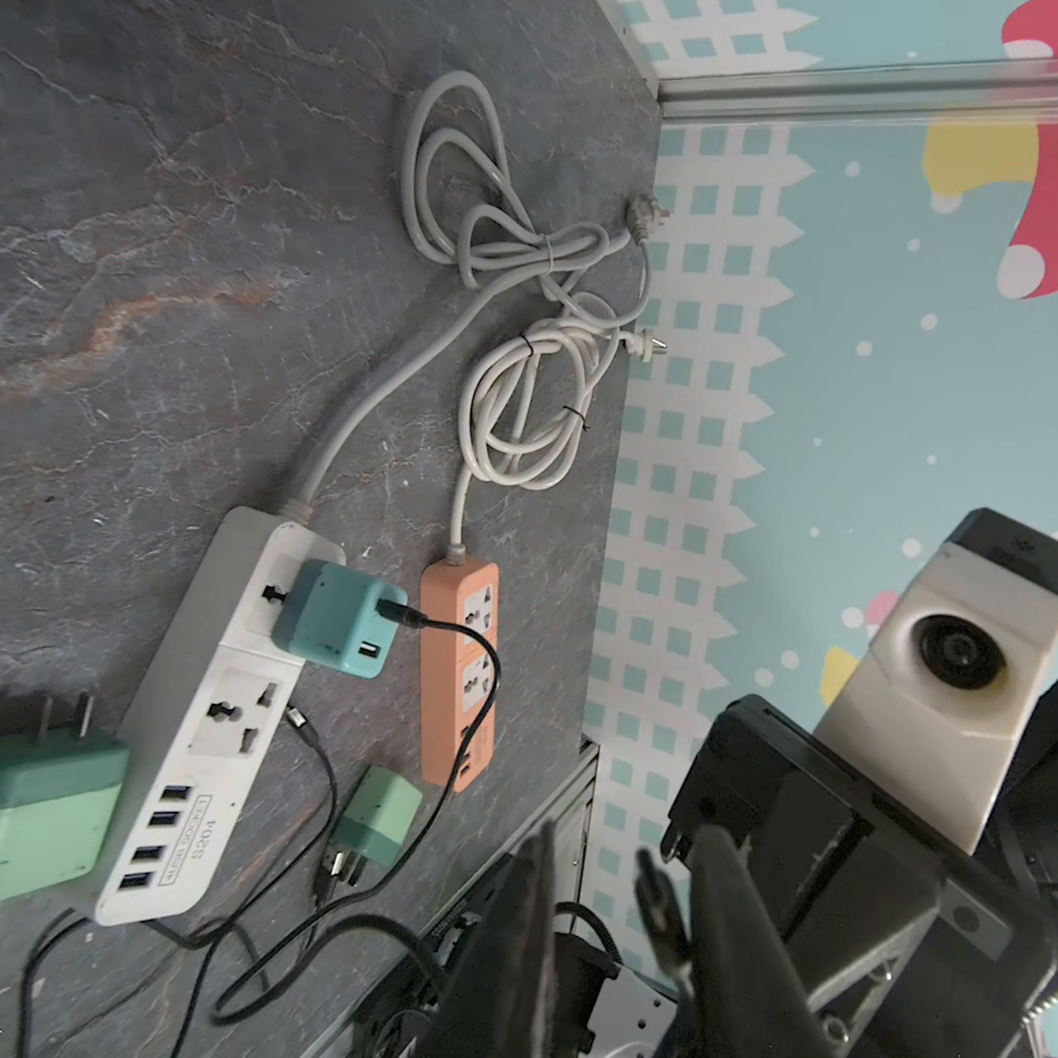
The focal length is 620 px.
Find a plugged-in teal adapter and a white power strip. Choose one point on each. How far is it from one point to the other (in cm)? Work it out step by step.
Plugged-in teal adapter: at (335, 630), depth ≈ 26.8 cm
White power strip: at (204, 712), depth ≈ 25.6 cm
Gap across the image ≈ 5.7 cm
Depth gap = 26.8 - 25.6 = 1.2 cm
Total distance = sqrt(gap across the image^2 + depth gap^2) = sqrt(5.7^2 + 1.2^2) = 5.8 cm
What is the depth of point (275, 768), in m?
0.333
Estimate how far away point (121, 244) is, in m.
0.227
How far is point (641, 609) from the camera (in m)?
0.776
